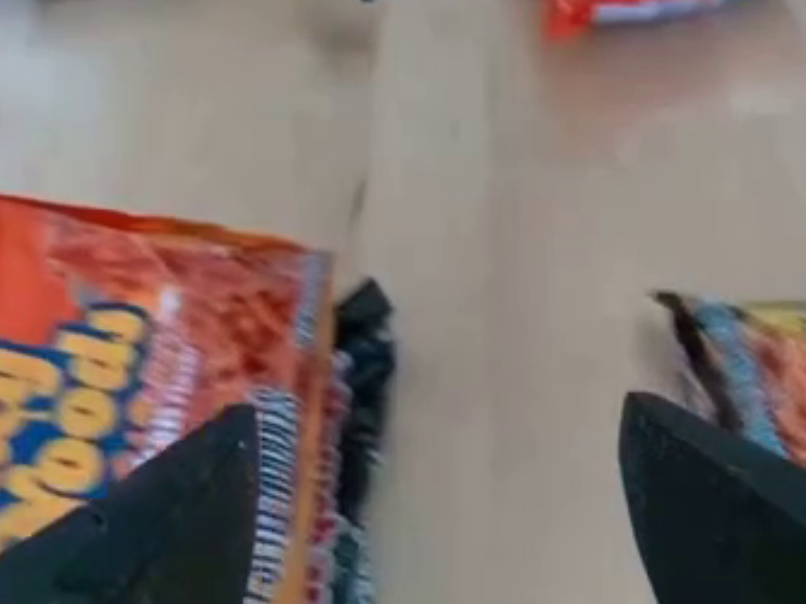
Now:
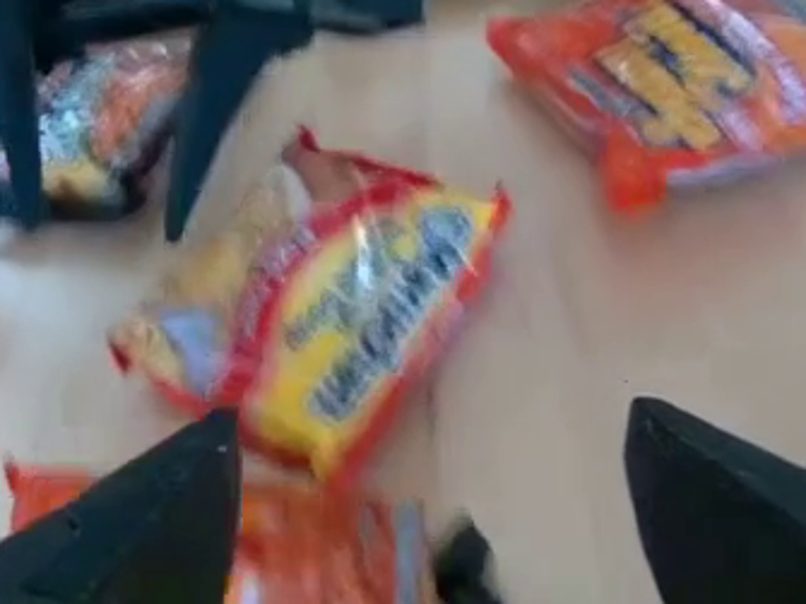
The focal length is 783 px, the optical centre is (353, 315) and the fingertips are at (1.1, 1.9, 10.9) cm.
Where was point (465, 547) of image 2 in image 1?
[368, 305]
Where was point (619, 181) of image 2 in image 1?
[558, 12]
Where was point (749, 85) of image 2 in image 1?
out of view
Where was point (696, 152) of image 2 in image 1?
out of view
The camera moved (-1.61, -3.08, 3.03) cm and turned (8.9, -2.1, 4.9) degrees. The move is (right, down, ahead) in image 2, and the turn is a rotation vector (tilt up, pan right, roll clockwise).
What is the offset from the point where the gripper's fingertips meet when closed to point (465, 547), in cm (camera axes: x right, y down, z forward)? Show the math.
In image 1: (368, 305)
Lens distortion: small
Corrected for the turn = (368, 305) rotated by (-8.9, 2.1, -4.9) degrees = (401, 425)
Disparity in y = 425 − 547 = -122 px
Pixels from centre = 425 − 315 = 110 px
Depth = (focal length × move down − pixels from centre × move ahead) / disparity = (783 × (-3.08) − 110 × 3.03) / (-122) = (-2411.64 − 333.3) / (-122) = -2744.94 / (-122) = 22.5 cm
Right of the camera = (x − centre x) × depth / focal length = (465 − 353) × 22.5 / 783 = 3.2 cm
Down from the camera = (y − centre y) × depth / focal length = (547 − 315) × 22.5 / 783 = 6.7 cm
Offset = (right, down, depth) − fingertips = (3.2, 6.7, 22.5) − (1.1, 1.9, 10.9) = (2.1, 4.8, 11.6) cm
If I closed now, would that point be between the fingertips? no
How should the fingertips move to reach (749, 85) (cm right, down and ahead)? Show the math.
In image 1: out of view, so can't triangulate
Depth ≈ 28.9 cm
Right of the camera = (x − centre x) × depth / focal length = (749 − 353) × 28.9 / 783 = 14.6 cm
Down from the camera = (y − centre y) × depth / focal length = (85 − 315) × 28.9 / 783 = -8.5 cm
Offset = (right, down, depth) − fingertips = (14.6, -8.5, 28.9) − (1.1, 1.9, 10.9) = (13.5, -10.4, 18.0) cm
If I closed now, would that point be between the fingertips? no
